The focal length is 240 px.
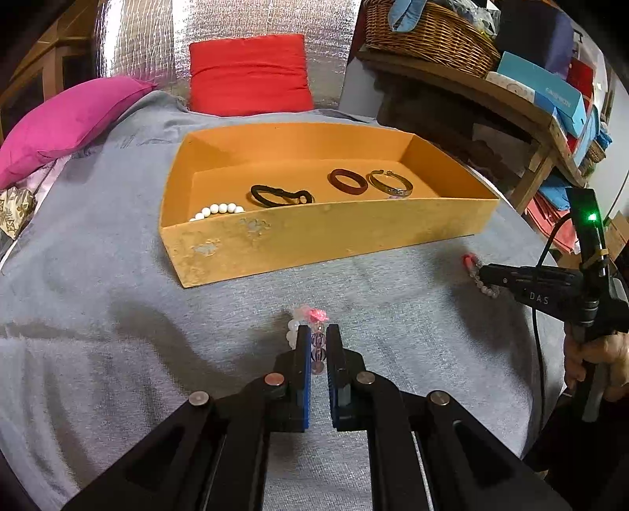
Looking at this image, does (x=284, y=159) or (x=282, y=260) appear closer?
(x=282, y=260)

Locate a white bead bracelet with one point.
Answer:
[218, 210]

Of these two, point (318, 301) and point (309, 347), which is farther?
point (318, 301)

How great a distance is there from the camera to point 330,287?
18.9 cm

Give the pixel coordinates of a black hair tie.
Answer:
(281, 195)

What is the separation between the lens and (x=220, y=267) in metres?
0.167

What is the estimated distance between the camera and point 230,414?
0.065 meters

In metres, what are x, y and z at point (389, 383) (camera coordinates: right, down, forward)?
(0.026, 0.039, 0.074)

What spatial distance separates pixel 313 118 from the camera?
1.749 ft

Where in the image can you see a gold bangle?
[390, 183]

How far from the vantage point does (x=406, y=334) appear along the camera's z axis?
0.552 ft

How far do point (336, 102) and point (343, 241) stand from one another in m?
0.951

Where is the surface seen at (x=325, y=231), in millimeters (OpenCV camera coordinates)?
(8, -29, 176)

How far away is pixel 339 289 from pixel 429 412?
13.3cm

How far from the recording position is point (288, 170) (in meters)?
0.303

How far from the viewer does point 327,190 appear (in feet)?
0.898

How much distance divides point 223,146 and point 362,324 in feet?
0.889

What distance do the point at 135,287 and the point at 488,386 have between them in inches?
12.10

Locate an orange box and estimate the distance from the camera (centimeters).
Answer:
(274, 239), 16.6 centimeters

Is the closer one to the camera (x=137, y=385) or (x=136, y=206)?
(x=137, y=385)

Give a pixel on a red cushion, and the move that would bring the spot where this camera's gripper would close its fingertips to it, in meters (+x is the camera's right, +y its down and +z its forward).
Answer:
[249,74], offset (-0.202, -0.644, 0.419)

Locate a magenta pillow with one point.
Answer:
[66, 122]

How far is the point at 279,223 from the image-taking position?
0.156 m
